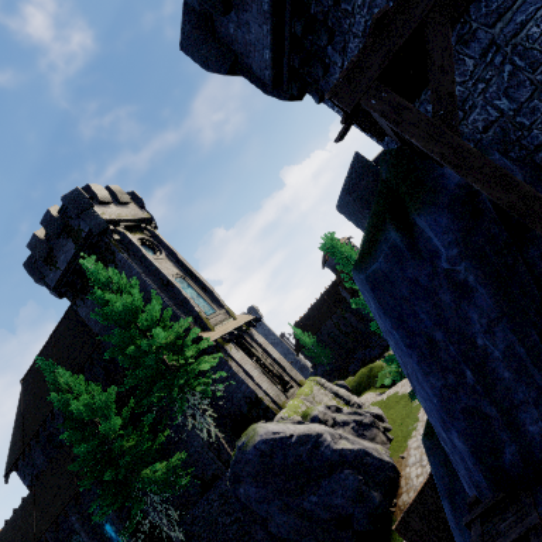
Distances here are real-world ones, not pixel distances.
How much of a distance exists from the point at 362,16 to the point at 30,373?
3949cm

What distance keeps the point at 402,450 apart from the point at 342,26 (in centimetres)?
2131

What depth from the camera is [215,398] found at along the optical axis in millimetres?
28323

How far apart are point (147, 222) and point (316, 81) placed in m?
26.2

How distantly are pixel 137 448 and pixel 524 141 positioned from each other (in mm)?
22359

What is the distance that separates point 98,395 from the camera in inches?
919

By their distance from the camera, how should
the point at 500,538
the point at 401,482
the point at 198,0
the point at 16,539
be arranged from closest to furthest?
the point at 500,538 < the point at 198,0 < the point at 401,482 < the point at 16,539

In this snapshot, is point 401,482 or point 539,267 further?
point 401,482

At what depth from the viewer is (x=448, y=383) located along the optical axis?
7.13 m

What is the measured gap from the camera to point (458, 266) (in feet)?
21.4

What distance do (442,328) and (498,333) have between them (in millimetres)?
731

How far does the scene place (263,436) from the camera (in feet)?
71.2

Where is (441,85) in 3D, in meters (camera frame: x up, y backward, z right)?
(2.11, -5.13, 1.90)

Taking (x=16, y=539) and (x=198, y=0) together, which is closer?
(x=198, y=0)

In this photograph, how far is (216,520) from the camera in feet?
82.5

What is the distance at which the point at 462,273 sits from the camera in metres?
6.50

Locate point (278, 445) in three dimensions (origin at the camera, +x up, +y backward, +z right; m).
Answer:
(-7.92, -21.66, 0.22)

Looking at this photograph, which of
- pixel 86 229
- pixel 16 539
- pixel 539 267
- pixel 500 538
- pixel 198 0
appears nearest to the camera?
pixel 500 538

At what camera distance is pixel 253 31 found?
33.0ft

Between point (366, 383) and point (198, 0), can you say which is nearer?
point (198, 0)

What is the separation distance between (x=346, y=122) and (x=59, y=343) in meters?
34.4

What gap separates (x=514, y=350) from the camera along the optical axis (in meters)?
6.34

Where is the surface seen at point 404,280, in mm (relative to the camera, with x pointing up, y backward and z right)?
(-110, -7282, 2032)
